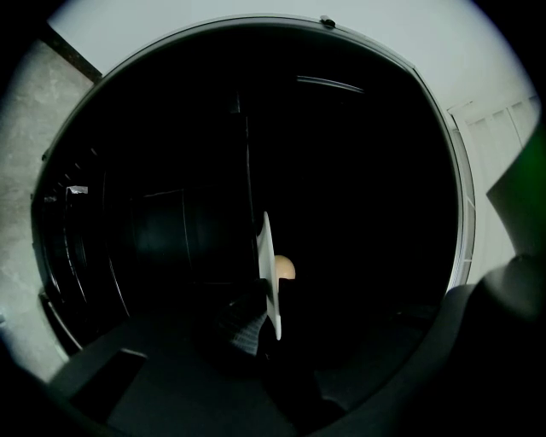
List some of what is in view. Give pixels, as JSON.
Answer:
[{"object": "round white plate", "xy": [268, 265]}]

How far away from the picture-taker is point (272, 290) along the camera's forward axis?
92 mm
